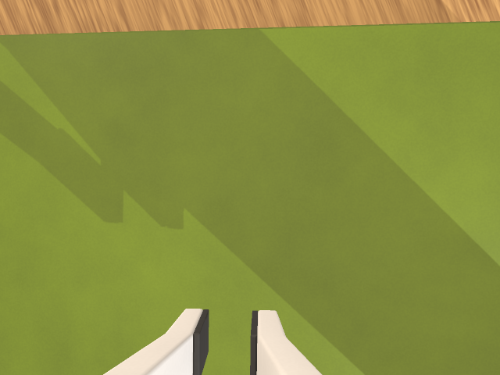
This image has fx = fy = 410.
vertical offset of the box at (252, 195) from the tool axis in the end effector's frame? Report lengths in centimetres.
4 cm up
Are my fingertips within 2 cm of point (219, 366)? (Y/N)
N
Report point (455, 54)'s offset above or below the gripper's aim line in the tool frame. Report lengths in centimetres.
10 cm up
